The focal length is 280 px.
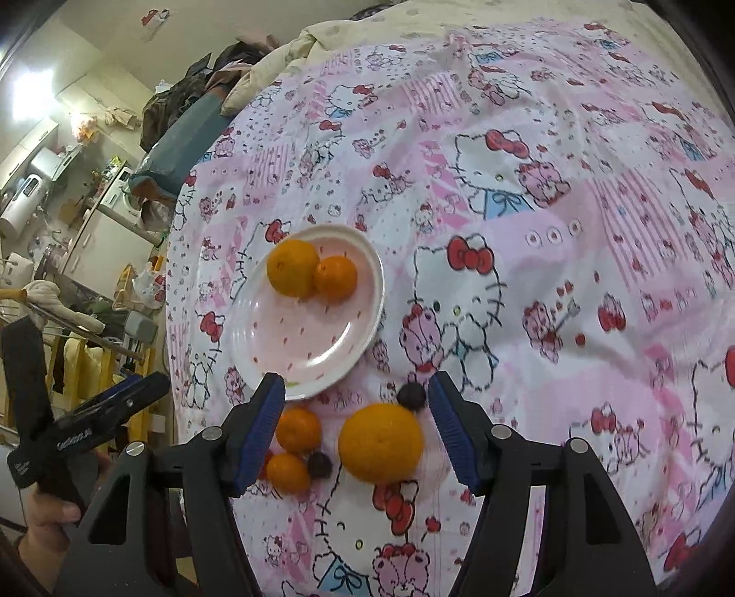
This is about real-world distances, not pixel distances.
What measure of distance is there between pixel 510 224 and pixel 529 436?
17.4 centimetres

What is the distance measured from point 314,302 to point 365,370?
10.3cm

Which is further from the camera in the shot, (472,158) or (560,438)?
(472,158)

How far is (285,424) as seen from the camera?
0.767ft

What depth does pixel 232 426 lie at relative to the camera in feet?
0.26

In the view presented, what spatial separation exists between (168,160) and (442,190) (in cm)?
53.0

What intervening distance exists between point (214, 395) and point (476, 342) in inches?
11.78

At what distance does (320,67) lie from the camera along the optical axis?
49.9cm

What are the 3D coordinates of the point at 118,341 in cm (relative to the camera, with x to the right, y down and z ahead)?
(-189.6, 28.3, 166.6)

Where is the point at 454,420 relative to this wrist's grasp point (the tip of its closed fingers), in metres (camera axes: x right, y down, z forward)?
(0.032, 0.002, -0.044)

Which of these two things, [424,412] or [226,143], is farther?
[226,143]

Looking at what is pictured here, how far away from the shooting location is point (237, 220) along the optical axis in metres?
0.43

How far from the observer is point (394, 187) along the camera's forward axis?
31.0cm

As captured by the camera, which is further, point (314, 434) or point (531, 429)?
point (314, 434)

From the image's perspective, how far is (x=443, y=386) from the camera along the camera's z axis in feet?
0.34

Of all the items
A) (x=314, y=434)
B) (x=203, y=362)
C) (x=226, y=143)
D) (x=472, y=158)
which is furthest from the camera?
(x=226, y=143)

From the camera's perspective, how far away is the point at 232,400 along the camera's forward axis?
11.80 inches

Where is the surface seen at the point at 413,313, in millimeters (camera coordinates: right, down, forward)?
(49, 7, 241)

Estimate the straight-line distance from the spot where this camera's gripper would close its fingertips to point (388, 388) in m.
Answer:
0.11

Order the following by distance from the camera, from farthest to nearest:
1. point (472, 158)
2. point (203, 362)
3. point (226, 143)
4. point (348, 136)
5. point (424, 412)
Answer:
1. point (226, 143)
2. point (348, 136)
3. point (203, 362)
4. point (472, 158)
5. point (424, 412)

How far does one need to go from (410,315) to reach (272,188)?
1.105 ft

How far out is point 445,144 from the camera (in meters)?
0.29

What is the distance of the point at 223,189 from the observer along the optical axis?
46.8 cm

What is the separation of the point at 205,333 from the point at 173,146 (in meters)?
0.44

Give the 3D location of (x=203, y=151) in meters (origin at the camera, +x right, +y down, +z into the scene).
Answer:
(-0.358, -0.362, 0.522)

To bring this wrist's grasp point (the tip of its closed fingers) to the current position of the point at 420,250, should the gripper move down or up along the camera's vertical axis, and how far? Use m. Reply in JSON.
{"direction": "up", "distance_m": 0.087}

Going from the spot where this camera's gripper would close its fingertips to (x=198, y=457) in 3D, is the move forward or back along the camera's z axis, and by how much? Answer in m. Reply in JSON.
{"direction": "back", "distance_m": 0.066}
